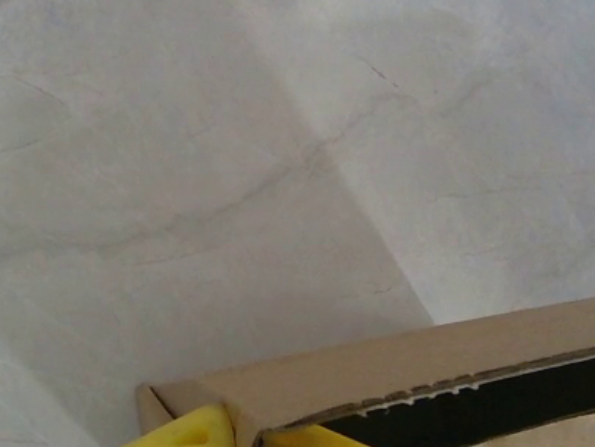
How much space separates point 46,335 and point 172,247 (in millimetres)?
67

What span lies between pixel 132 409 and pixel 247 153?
129mm

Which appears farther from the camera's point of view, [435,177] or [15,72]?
[435,177]

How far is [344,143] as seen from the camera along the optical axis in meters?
0.30

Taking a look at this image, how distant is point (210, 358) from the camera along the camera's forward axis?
26.1 cm

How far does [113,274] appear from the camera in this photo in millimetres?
251

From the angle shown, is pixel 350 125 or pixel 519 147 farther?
pixel 519 147

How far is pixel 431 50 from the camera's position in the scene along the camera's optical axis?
1.070ft

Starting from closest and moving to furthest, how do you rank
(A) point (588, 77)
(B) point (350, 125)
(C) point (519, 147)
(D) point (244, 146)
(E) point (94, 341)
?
1. (E) point (94, 341)
2. (D) point (244, 146)
3. (B) point (350, 125)
4. (C) point (519, 147)
5. (A) point (588, 77)

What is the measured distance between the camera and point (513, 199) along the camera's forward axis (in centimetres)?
33.0

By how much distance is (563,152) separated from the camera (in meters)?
0.35

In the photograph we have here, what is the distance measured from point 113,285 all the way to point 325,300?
101mm

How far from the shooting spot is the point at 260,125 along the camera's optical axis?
0.936ft

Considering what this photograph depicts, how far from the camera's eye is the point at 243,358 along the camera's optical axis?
266mm

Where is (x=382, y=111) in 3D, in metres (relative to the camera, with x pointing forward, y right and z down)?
(0.310, 0.044, -0.059)

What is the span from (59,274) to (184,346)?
0.06 m

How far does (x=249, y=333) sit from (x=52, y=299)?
0.295 ft

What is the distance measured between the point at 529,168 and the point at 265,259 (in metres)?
0.16

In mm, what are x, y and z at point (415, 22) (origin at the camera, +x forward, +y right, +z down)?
(325, 64, -111)

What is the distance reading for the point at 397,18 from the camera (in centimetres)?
32.2

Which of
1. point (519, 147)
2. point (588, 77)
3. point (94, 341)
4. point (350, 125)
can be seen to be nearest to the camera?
point (94, 341)

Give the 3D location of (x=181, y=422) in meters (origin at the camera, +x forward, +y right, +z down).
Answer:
(0.081, -0.017, 0.028)

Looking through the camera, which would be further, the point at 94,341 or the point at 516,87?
the point at 516,87
